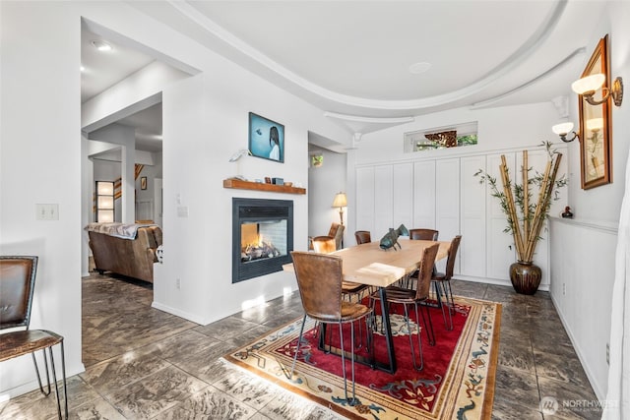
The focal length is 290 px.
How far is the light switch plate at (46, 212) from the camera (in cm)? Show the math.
Edges: (36, 212), (59, 212)
Actual size ≈ 15.6 cm
Apparent size = 59 − 36 = 23 px
Depth = focal length × actual size / apparent size = 290 × 15.6 / 23 = 196.7 cm
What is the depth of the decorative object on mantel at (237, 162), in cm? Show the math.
Edges: (242, 148), (238, 179)
Actual size ≈ 35.9 cm
Apparent size = √((242 − 238)² + (179 − 148)²) = 31 px
Depth = focal length × actual size / apparent size = 290 × 35.9 / 31 = 335.8 cm
